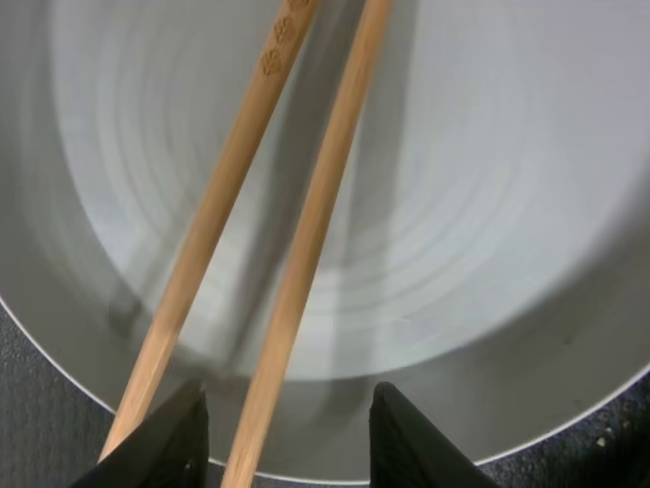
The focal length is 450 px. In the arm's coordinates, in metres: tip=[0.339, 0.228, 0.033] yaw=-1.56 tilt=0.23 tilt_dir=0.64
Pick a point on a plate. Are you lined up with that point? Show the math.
Plate: pixel (522, 268)
Spot straight below the gripper: (291, 359)
Error right in the image ≈ 0.057 m
Error up in the image ≈ 0.022 m
Image right, in the arm's axes = (cos(yaw), sin(yaw)) = (cos(-1.56), sin(-1.56)) = (0.011, -1.000)
Image up, in the arm's axes = (-sin(yaw), cos(yaw)) = (1.000, 0.011)
Move = error right × image right + error up × image up = 0.057 × (0.011, -1.000) + 0.022 × (1.000, 0.011) = (0.023, -0.057) m
Goal = tip + move = (0.339, 0.228) + (0.023, -0.057) = (0.362, 0.171) m
Distance to move = √(0.023² + (-0.057)²) = 0.061 m
Lined up (within 0.02 m)? 0.061 ≥ 0.02, so no
